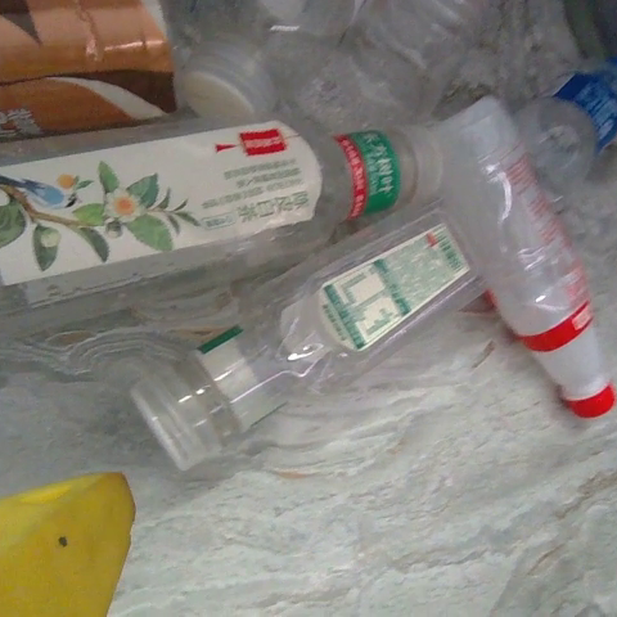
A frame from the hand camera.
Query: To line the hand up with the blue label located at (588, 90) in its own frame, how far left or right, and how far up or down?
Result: right 13.0 cm, up 6.0 cm
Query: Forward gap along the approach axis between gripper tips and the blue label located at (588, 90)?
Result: about 27.8 cm
